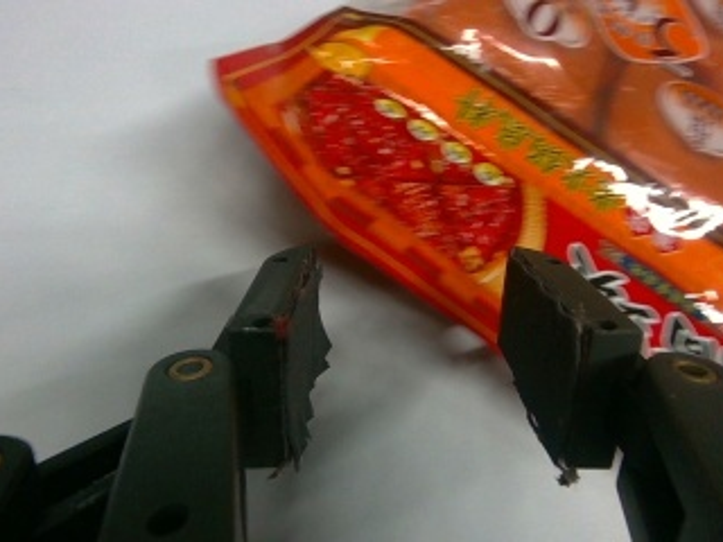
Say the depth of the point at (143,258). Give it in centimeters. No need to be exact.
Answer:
12 centimeters or so.
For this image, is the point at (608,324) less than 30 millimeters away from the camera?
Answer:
No
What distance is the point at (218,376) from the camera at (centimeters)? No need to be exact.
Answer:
Estimated at 7 centimeters.
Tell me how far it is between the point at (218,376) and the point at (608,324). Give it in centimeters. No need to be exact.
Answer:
The distance is about 6 centimeters.
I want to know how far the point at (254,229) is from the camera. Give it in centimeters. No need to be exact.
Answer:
Roughly 13 centimeters from the viewpoint.
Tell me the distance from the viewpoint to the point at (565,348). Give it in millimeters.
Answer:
It's 76 millimeters away.
